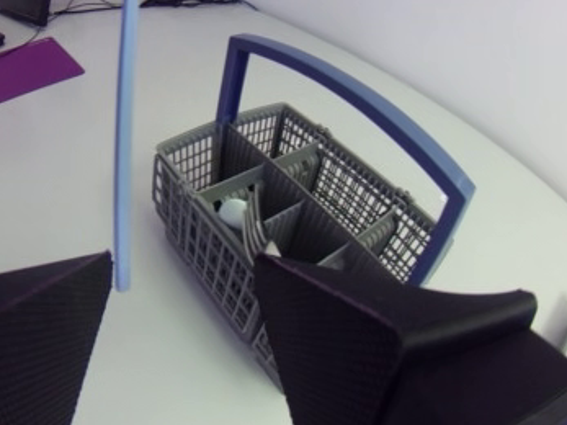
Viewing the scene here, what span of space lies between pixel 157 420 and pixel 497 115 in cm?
73.8

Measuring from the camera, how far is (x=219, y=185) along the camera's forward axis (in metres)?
0.29

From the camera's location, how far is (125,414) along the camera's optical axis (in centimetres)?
25.0

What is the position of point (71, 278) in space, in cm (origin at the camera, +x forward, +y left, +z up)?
(7.9, 5.0, -1.8)

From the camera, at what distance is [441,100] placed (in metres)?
0.71

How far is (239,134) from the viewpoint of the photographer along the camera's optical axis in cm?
32.7

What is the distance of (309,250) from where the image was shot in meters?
0.31

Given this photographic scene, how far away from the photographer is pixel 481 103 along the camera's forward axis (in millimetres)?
653

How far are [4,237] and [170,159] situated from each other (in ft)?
0.72

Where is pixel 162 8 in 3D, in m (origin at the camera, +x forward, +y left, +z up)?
(0.856, 0.306, 0.550)

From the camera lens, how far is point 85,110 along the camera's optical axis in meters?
0.50

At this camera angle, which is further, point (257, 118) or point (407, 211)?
point (257, 118)

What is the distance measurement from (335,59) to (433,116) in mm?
252

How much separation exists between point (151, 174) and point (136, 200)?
0.05m

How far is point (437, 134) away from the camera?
2.041 feet

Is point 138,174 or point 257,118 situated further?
point 138,174

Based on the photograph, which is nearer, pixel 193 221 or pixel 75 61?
pixel 193 221
